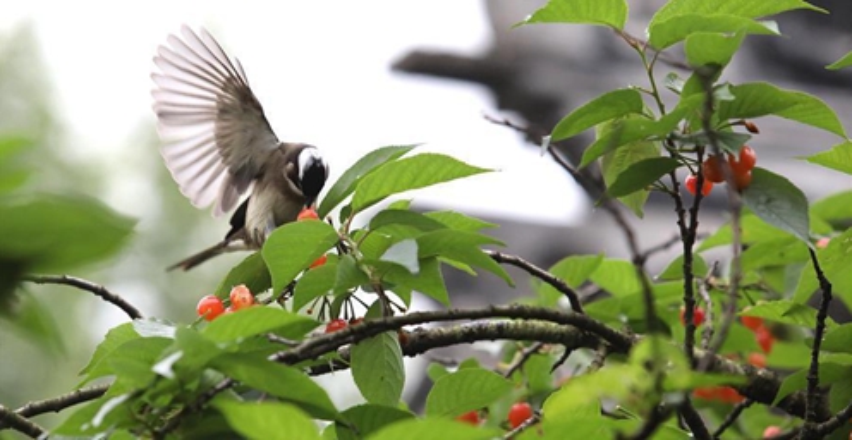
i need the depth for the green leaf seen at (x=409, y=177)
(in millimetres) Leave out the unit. 822
